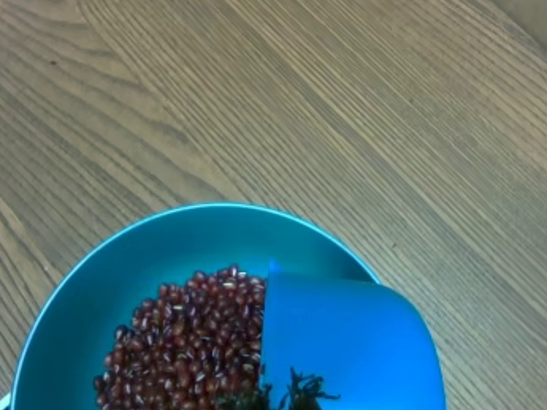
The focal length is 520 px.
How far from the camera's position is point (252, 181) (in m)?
0.345

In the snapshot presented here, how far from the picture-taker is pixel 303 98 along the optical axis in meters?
0.367

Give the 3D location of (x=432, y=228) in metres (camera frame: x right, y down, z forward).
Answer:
(0.106, 0.016, 0.340)

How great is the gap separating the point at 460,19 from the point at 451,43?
24mm

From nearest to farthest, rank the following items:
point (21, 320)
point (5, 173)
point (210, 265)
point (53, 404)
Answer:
point (53, 404) → point (210, 265) → point (21, 320) → point (5, 173)

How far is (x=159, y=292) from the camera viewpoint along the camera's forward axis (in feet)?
0.881

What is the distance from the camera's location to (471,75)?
1.243ft

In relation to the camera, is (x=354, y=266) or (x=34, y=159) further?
(x=34, y=159)

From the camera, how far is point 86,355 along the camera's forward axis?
0.247 meters

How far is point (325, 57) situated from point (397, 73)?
53 millimetres

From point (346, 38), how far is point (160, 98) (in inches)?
5.61

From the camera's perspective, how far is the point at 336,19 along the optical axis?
389mm

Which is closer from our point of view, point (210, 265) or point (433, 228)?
point (210, 265)

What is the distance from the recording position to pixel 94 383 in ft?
0.824

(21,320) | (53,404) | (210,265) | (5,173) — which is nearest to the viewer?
(53,404)

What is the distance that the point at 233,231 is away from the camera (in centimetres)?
24.9

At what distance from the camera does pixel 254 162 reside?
350 mm

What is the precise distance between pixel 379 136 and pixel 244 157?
0.095 m

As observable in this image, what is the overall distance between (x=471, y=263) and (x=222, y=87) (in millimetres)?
208

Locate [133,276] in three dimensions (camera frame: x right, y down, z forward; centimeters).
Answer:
(-6.9, 3.5, 25.4)

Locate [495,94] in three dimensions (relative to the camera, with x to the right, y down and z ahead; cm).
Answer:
(16.2, -8.1, 37.5)

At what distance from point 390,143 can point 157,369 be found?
0.215m
